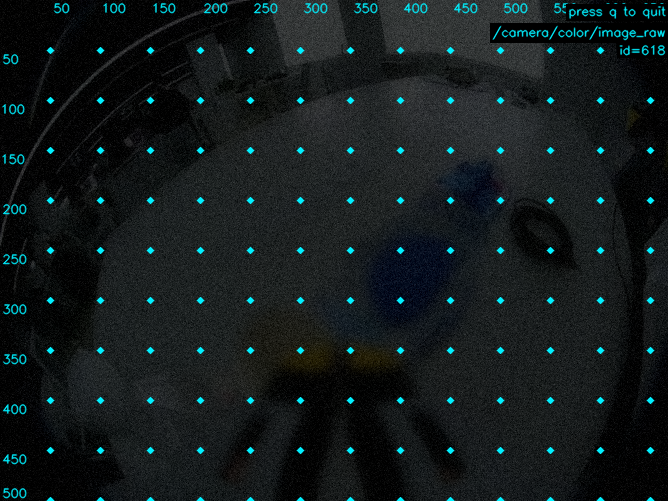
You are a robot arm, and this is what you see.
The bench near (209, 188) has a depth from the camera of 445 millimeters.
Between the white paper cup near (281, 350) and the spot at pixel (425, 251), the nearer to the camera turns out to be the white paper cup near (281, 350).
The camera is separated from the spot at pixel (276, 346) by 125 millimeters.
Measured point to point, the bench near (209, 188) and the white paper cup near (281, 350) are 469 millimeters apart.
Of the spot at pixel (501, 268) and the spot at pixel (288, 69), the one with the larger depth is the spot at pixel (288, 69).
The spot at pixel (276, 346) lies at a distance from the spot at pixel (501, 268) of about 244 millimeters.
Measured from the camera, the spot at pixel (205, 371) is 186 millimeters away.
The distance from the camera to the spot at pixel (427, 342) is 170 millimeters.
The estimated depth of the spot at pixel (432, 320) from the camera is 183 millimeters.
